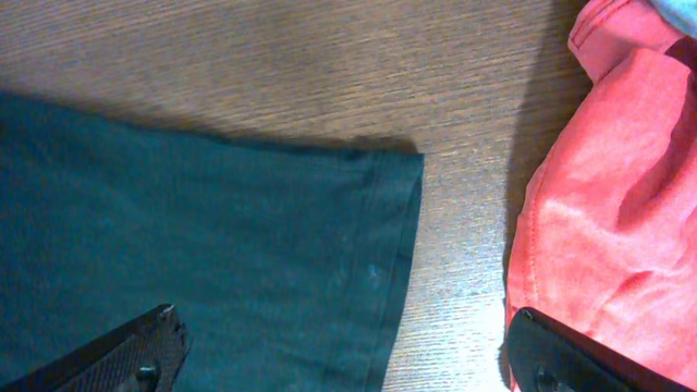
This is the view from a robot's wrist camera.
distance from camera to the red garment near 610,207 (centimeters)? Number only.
16.3
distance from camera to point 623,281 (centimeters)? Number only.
17.1
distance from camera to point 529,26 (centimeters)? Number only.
18.2
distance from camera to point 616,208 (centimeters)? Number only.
16.3
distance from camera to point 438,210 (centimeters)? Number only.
19.8
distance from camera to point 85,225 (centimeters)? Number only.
22.2
